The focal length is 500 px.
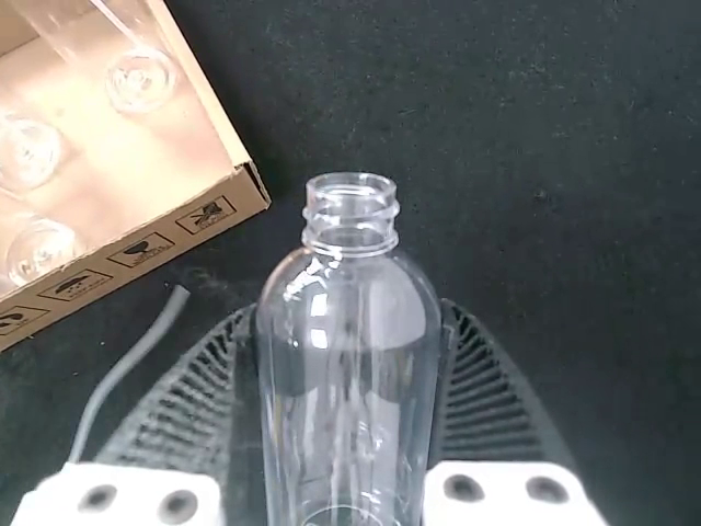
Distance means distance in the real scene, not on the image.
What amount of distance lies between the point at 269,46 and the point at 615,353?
0.735 ft

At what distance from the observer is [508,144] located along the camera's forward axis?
241 millimetres

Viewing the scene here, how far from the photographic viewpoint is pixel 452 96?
24.9cm

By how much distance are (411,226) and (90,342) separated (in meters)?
0.162

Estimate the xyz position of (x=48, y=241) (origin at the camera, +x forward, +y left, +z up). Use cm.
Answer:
(24.7, 14.6, 0.8)

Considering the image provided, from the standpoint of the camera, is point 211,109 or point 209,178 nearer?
point 211,109

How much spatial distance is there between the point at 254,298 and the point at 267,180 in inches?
2.34

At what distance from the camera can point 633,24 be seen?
250 millimetres

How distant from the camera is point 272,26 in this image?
0.874 feet

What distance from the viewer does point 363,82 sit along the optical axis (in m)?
0.255

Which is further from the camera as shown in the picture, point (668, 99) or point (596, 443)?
point (668, 99)

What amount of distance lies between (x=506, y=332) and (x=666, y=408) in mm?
71

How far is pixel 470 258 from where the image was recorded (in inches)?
9.07

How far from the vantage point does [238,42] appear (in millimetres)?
266

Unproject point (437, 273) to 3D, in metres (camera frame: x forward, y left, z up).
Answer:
(0.230, -0.044, -0.007)

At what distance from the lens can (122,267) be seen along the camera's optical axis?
0.220m

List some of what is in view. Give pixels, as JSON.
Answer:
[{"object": "clear bottle", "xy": [348, 329]}]

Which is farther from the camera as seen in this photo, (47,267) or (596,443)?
(47,267)
